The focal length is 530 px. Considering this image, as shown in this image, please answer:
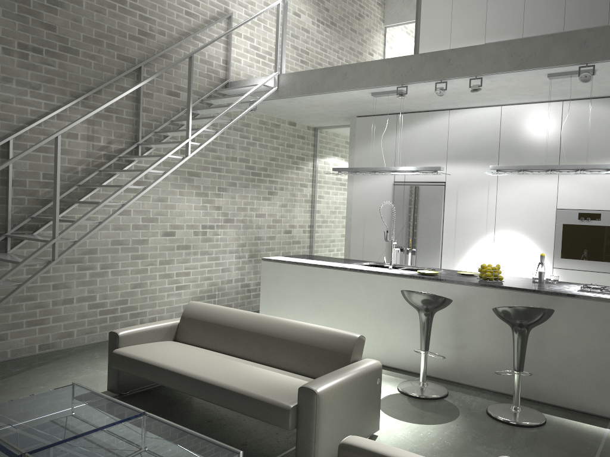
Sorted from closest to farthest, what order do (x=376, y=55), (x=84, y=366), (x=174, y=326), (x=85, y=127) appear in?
(x=174, y=326) → (x=84, y=366) → (x=85, y=127) → (x=376, y=55)

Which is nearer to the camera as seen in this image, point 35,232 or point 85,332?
point 35,232

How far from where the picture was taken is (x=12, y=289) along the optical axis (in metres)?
5.13

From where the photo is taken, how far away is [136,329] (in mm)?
4397

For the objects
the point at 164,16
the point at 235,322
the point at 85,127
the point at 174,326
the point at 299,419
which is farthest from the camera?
the point at 164,16

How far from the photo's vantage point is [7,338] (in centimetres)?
512

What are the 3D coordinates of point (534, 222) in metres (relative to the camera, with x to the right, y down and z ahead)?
(2.77, -0.08, 6.37)

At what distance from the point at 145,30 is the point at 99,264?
2.77m

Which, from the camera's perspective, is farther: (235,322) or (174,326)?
(174,326)

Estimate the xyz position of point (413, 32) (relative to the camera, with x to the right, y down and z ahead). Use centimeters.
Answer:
(215, -390, 1050)

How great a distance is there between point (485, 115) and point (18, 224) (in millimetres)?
5487

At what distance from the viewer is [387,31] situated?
35.6 ft

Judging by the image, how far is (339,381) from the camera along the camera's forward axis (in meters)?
3.31

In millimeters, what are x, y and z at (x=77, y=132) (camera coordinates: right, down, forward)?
(-2406, -1016, 5579)

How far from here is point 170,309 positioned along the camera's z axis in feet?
22.1

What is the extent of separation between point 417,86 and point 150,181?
330cm

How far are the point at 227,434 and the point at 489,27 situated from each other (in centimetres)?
785

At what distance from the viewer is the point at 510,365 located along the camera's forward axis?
15.4ft

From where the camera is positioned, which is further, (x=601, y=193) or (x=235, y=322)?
(x=601, y=193)

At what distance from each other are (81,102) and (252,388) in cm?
382

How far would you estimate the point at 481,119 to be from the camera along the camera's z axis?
673 cm

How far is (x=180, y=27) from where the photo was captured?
660 cm

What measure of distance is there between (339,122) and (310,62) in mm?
1233
